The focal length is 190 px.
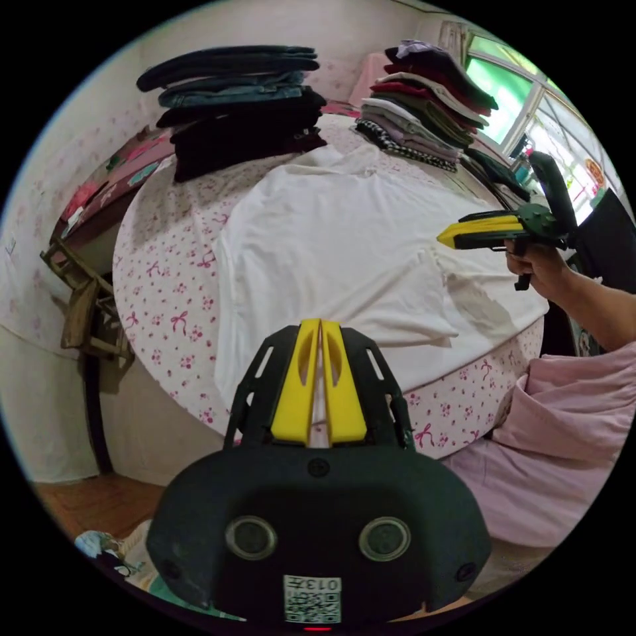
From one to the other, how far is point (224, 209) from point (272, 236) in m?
0.148

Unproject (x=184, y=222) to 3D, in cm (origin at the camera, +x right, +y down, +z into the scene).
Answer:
(-27.9, -20.5, 29.1)

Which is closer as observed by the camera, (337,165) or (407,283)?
(407,283)

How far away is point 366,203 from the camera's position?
352 millimetres

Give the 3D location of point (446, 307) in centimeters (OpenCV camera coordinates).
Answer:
(22.6, -2.7, 28.5)

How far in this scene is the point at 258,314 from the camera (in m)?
0.239

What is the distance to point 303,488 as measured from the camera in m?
0.040

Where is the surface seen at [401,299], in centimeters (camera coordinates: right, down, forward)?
(12.6, -3.5, 27.1)

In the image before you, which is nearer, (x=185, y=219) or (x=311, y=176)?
(x=185, y=219)

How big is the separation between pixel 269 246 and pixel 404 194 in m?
0.390

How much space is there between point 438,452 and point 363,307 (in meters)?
0.250

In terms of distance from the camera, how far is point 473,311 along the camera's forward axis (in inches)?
11.34

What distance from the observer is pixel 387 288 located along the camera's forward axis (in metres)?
0.275

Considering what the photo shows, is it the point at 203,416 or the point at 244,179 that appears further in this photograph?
the point at 244,179

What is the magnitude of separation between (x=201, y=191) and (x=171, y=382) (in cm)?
42.4

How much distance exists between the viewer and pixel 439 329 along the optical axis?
0.871 feet

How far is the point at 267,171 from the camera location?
0.371 m

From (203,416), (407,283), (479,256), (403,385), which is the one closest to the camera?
(203,416)

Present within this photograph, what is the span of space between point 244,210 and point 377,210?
0.272 meters

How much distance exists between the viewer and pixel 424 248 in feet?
1.072

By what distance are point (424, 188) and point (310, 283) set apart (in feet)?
1.697

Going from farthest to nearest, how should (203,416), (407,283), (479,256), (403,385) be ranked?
(479,256) > (407,283) > (403,385) > (203,416)

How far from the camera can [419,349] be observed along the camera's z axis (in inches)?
9.89
